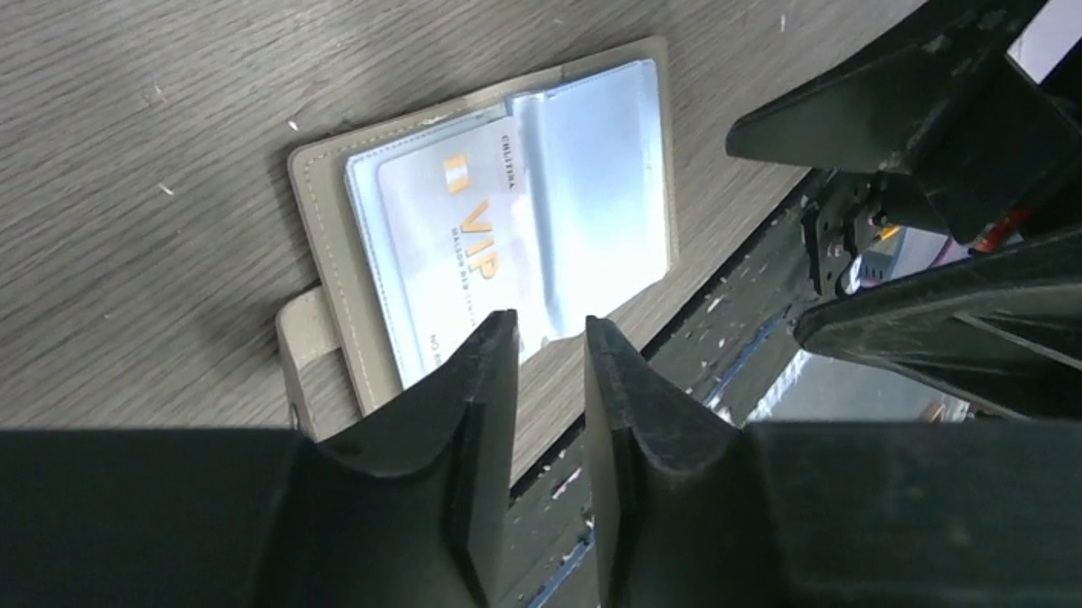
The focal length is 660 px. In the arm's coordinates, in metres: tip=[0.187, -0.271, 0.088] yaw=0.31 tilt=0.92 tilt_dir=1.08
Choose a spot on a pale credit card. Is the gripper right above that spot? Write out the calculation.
Pale credit card: at (452, 187)
Where the gripper would land: (396, 261)
Error right in the image: about 0.021 m
Error up in the image: about 0.019 m
Image right, in the arm's axes = (cos(yaw), sin(yaw)) = (cos(0.31), sin(0.31)) = (0.952, 0.305)
Image up, in the arm's axes = (-sin(yaw), cos(yaw)) = (-0.305, 0.952)
Move = error right * image right + error up * image up = 0.021 * (0.952, 0.305) + 0.019 * (-0.305, 0.952) = (0.014, 0.024) m
Goal = tip + move = (0.187, -0.271) + (0.014, 0.024) = (0.201, -0.247) m
Length of the move = sqrt(0.014^2 + 0.024^2) = 0.028 m
Lined up (within 0.02 m)? 0.028 >= 0.02, so no
